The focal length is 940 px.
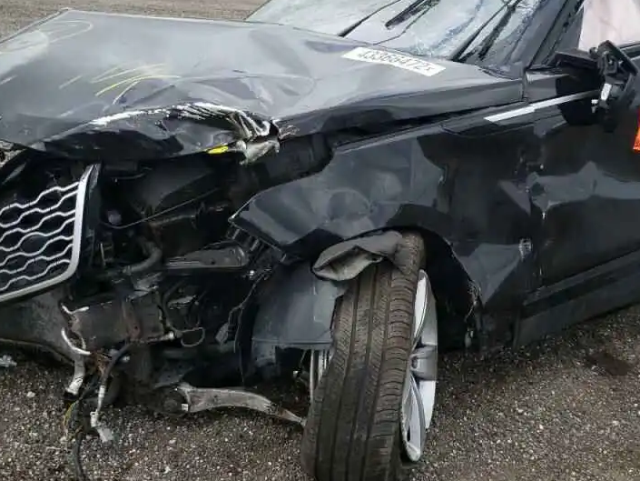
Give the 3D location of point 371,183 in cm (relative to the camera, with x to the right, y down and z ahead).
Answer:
(15, -16, 271)

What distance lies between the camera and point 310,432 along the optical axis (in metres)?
2.75

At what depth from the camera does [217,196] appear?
2.77 metres

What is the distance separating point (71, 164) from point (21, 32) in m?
0.83

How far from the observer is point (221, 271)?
2.77m

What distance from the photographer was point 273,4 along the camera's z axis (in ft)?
14.0

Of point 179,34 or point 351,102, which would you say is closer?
point 351,102

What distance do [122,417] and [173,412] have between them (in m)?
0.25

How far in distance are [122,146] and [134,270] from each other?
39 cm

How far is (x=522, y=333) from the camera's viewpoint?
3214mm

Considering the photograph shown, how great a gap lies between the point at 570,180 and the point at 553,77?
36cm

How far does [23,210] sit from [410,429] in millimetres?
1330

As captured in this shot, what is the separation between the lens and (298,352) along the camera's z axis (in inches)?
117

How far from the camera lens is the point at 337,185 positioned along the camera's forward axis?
268cm

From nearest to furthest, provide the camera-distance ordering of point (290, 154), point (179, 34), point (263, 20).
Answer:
point (290, 154), point (179, 34), point (263, 20)

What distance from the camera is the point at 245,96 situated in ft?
8.81

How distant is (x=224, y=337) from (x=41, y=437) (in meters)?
0.73

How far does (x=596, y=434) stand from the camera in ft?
10.7

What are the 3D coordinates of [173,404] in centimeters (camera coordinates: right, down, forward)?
(-47, 53, 310)

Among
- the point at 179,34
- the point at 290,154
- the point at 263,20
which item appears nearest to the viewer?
the point at 290,154

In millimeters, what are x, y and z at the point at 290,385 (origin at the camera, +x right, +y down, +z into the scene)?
(-102, 519, 3430)

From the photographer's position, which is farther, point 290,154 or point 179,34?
point 179,34
